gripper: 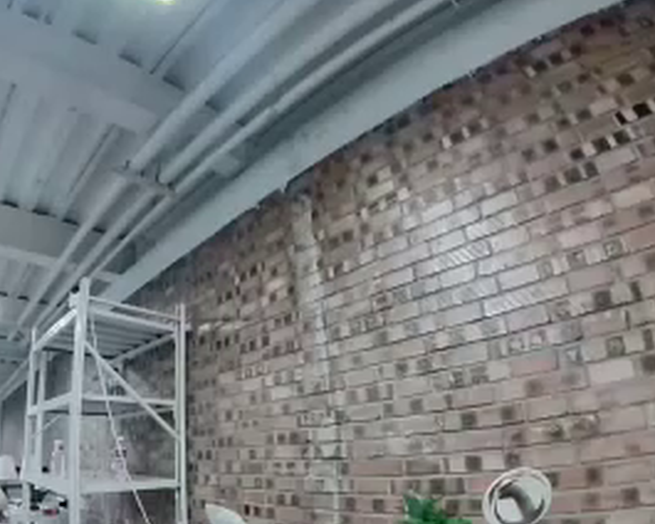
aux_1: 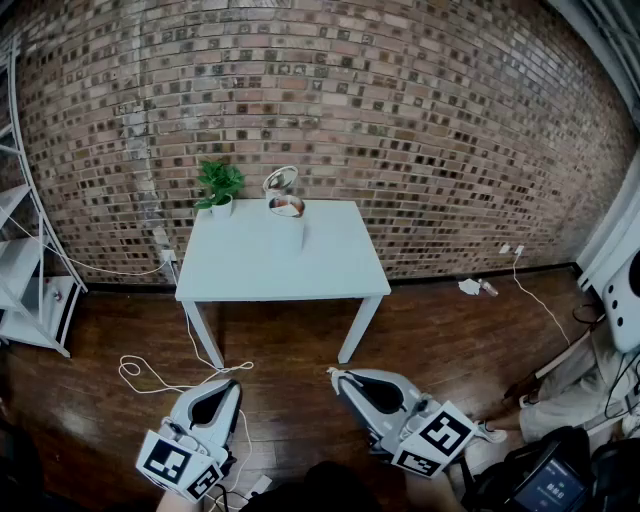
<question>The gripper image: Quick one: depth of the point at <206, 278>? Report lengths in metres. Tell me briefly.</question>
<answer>2.05 m from the camera.</answer>
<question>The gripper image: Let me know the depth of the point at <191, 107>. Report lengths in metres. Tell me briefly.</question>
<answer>Estimated at 1.59 m.</answer>
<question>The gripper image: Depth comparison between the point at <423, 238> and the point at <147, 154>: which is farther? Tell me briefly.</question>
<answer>The point at <147, 154> is the farther one.</answer>
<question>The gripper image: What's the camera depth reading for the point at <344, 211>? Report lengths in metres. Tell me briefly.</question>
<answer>Around 1.55 m.</answer>
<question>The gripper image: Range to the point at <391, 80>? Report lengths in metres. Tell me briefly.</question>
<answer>Maybe 1.63 m.</answer>
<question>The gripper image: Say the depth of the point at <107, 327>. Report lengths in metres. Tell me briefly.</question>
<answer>Estimated at 1.82 m.</answer>
